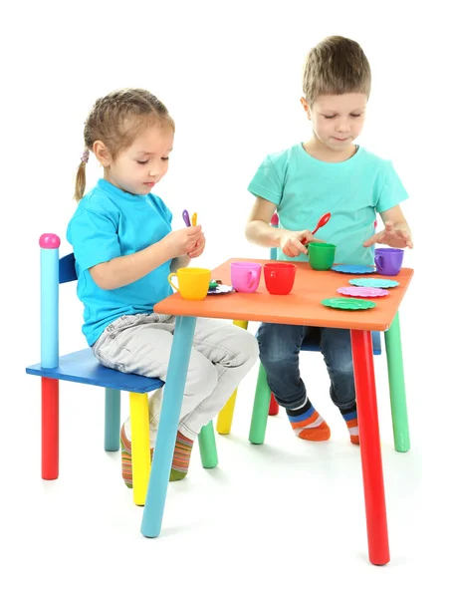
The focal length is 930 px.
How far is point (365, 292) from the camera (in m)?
2.307
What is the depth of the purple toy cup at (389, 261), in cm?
258.2
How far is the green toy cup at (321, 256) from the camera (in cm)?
266.8
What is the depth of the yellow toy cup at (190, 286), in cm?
221.1
